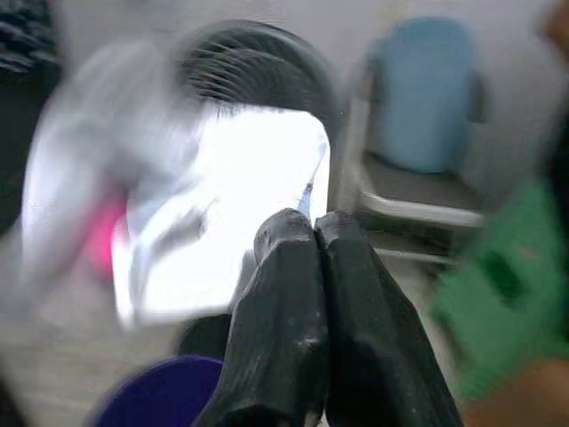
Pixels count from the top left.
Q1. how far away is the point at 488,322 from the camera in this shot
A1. 89.0 cm.

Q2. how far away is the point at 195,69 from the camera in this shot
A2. 49.0 cm.

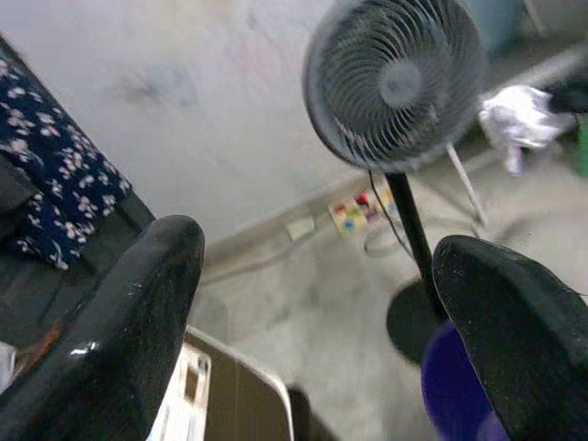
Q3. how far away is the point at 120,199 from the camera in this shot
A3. 105.6 cm.

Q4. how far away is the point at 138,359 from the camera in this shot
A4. 6.4 cm.

